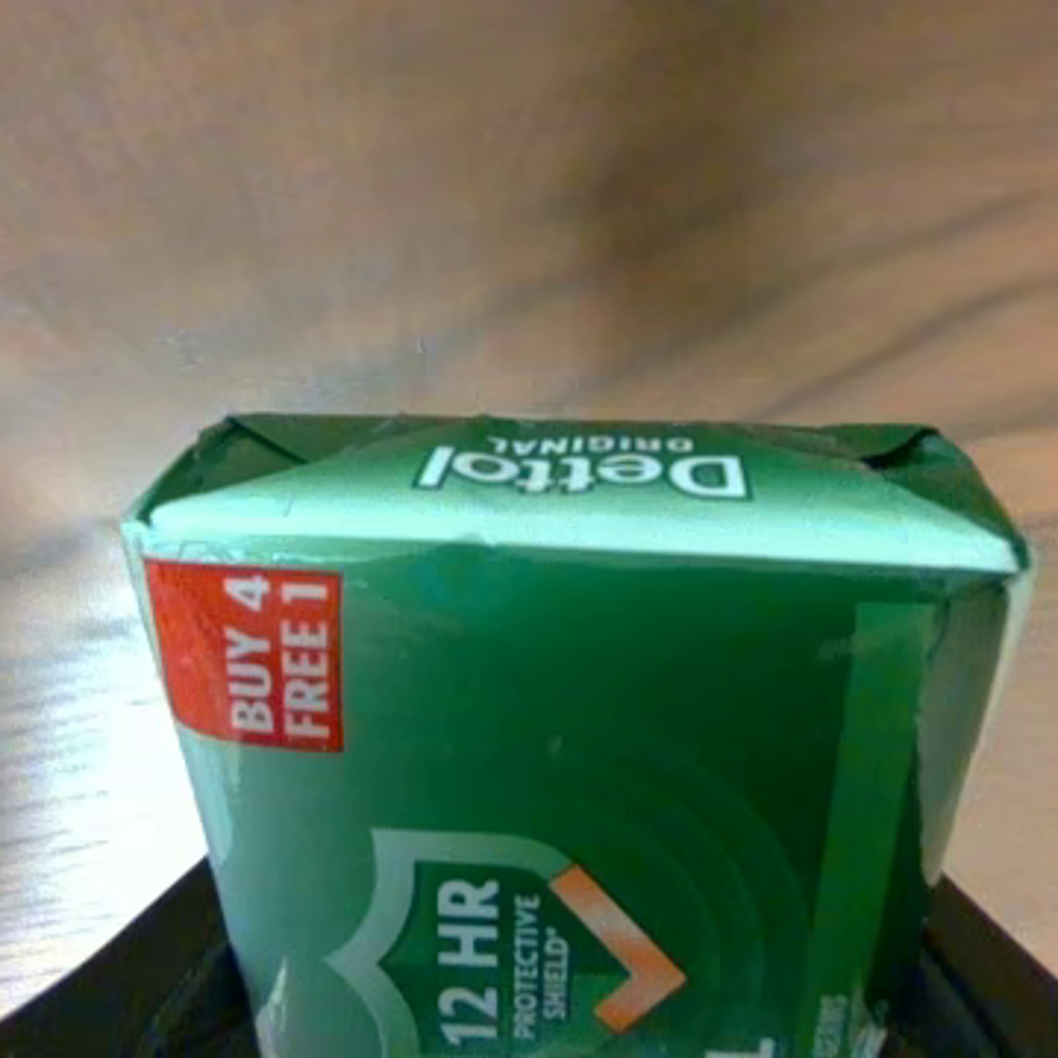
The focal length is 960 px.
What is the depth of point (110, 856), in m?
0.198
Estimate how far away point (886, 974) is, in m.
0.063
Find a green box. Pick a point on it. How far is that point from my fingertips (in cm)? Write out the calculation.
Where the fingertips would meet: at (568, 875), depth: about 9.5 cm
Green box: at (583, 659), depth: about 5.4 cm
Forward = object depth - fingertip depth = 5.4 - 9.5 = -4.1 cm
Right of the fingertips: about 0.1 cm
Down from the fingertips: about -2.7 cm
Straight-line distance = sqrt(forward^2 + right^2 + down^2) = sqrt((-4.1)^2 + 0.1^2 + (-2.7)^2) = 4.9 cm
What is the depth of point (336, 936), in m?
0.061
